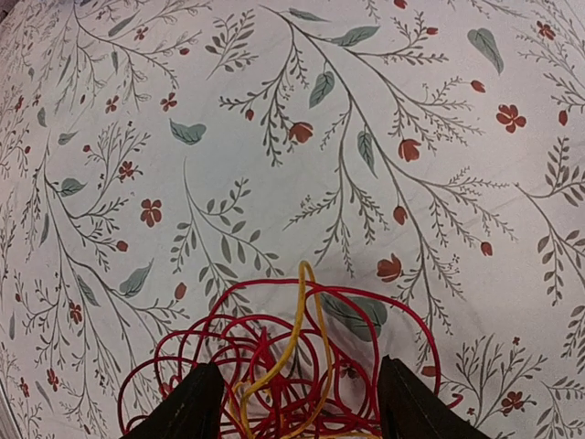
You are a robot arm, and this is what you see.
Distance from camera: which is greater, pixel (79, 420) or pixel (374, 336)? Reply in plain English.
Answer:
I think pixel (79, 420).
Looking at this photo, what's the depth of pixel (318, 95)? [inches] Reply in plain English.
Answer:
I'd say 6 inches.
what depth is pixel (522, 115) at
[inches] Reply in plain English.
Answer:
It's 5 inches away.
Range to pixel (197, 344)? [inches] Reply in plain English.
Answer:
Its depth is about 6 inches.
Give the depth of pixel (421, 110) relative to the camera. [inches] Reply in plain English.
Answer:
It's 5 inches away.
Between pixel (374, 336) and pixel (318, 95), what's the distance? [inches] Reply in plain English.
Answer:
Close to 5 inches.
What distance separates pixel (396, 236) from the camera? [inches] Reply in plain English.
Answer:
Maybe 5 inches.
